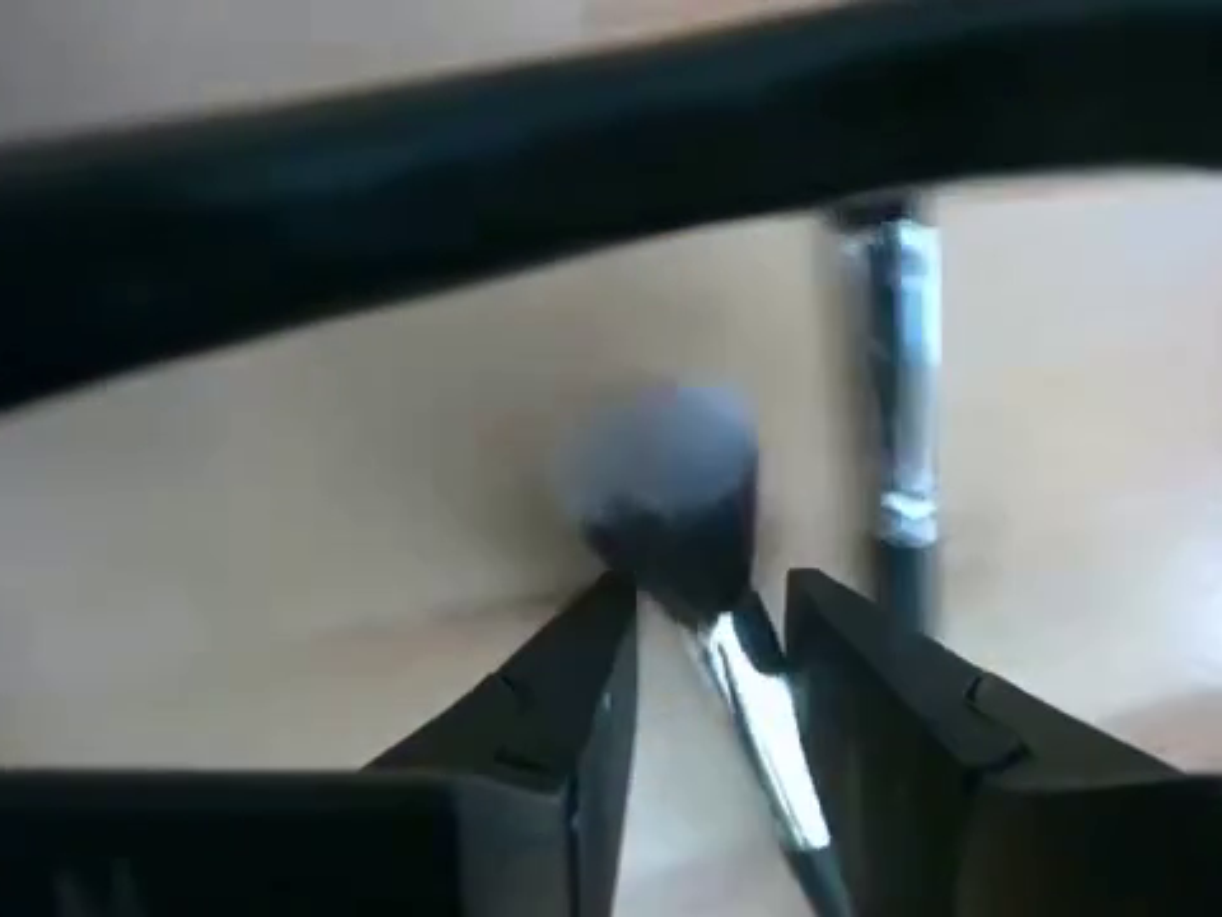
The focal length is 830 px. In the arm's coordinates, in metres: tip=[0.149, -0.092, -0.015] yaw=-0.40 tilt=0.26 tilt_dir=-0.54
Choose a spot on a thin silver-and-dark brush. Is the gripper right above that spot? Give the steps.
Thin silver-and-dark brush: pixel (698, 551)
Spot straight below the gripper: (689, 564)
Gap right in the image ~ 0.001 m
Gap up in the image ~ 0.002 m
Image right, in the arm's axes = (cos(yaw), sin(yaw)) = (cos(-0.40), sin(-0.40)) = (0.921, -0.389)
Image up, in the arm's axes = (-sin(yaw), cos(yaw)) = (0.389, 0.921)
Move = gap right * image right + gap up * image up = 0.001 * (0.921, -0.389) + 0.002 * (0.389, 0.921) = (0.002, 0.001) m
New position = tip + move = (0.149, -0.092) + (0.002, 0.001) = (0.151, -0.091) m
Length of the move = sqrt(0.002**2 + 0.001**2) = 0.002 m
Lined up (within 0.02 m)? 0.002 < 0.02, so yes
